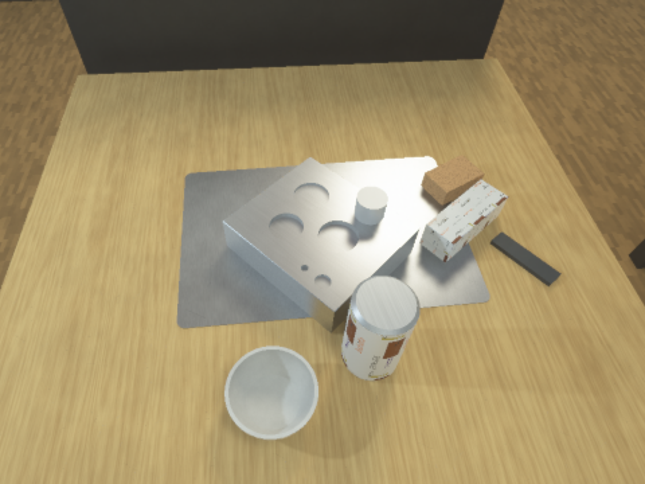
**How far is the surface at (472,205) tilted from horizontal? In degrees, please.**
0°

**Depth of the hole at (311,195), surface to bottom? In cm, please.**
0.4 cm

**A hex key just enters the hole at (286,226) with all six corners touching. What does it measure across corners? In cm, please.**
4.4 cm

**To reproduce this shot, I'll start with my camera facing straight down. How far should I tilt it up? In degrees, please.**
37°

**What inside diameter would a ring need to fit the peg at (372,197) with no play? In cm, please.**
3.9 cm

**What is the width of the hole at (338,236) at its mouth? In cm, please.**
5.1 cm

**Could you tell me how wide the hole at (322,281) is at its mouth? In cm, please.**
2.0 cm

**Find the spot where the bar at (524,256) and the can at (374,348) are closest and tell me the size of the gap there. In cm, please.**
21.0 cm

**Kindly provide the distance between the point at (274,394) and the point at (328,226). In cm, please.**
21.7 cm

